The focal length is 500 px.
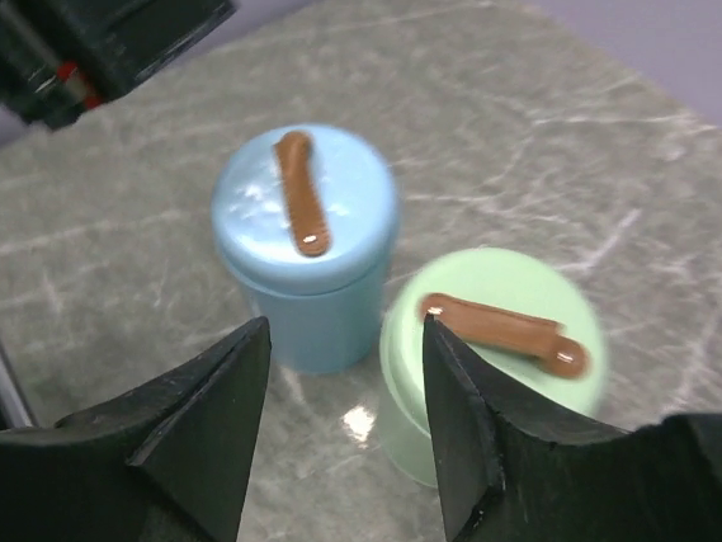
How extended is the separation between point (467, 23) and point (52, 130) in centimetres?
53.8

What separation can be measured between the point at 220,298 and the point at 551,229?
12.36 inches

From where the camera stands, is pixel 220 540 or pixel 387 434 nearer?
pixel 220 540

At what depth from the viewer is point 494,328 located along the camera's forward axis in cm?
23.1

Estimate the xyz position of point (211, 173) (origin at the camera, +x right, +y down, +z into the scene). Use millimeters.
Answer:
(-151, -98, 501)

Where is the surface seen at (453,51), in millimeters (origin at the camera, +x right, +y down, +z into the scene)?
(112, -266, 600)

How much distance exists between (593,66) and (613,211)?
0.706 feet

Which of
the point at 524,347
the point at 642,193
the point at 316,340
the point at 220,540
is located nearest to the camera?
the point at 220,540

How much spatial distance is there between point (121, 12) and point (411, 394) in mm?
207

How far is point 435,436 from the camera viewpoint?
11.8cm

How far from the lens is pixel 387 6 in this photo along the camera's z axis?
641mm

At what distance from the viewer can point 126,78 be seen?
20.4 cm

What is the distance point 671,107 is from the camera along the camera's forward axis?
56.1 centimetres

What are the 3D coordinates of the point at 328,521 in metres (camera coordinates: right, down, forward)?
(-0.023, 0.176, 0.351)

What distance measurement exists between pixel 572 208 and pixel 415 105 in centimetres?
20.2

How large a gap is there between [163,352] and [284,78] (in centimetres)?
34.0

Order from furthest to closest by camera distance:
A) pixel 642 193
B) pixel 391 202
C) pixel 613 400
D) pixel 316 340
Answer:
1. pixel 642 193
2. pixel 613 400
3. pixel 316 340
4. pixel 391 202

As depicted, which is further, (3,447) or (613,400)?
(613,400)

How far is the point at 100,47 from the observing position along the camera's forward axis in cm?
19.6

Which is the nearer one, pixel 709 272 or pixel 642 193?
pixel 709 272

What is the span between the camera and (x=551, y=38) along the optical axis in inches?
24.24

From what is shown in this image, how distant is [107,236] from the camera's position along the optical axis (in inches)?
18.19

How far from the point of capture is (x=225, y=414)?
0.104 meters
